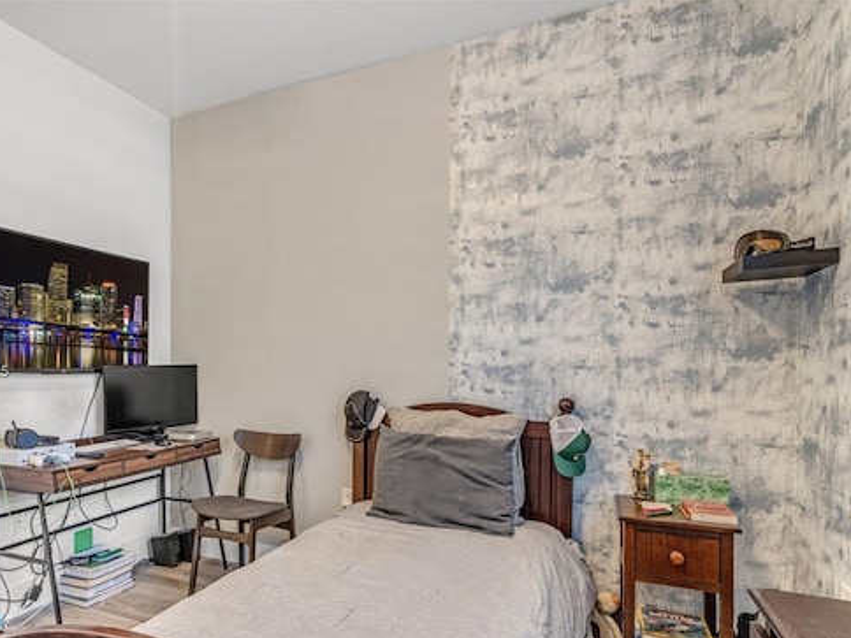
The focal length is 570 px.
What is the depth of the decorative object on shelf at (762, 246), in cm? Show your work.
Edges: (734, 248), (789, 239)
Real size ≈ 21.0 cm
Size in the image = √((789 − 734)² + (248 − 239)²) = 56 px
Depth = focal length × real size ÷ size in the image = 570 × 21.0 ÷ 56 = 213.8 cm
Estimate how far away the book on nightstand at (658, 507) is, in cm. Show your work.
Edges: (639, 508), (674, 510)
Real size ≈ 14.1 cm
Size in the image = √((674 − 639)² + (510 − 508)²) = 35 px
Depth = focal length × real size ÷ size in the image = 570 × 14.1 ÷ 35 = 229.6 cm
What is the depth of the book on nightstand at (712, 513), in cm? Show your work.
Edges: (679, 509), (737, 516)
Real size ≈ 22.9 cm
Size in the image = √((737 − 679)² + (516 − 509)²) = 58 px
Depth = focal length × real size ÷ size in the image = 570 × 22.9 ÷ 58 = 225.1 cm
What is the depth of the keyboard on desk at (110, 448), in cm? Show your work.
Edges: (75, 455), (138, 443)
Real size ≈ 35.6 cm
Size in the image = √((138 − 75)² + (455 − 443)²) = 64 px
Depth = focal length × real size ÷ size in the image = 570 × 35.6 ÷ 64 = 317.1 cm
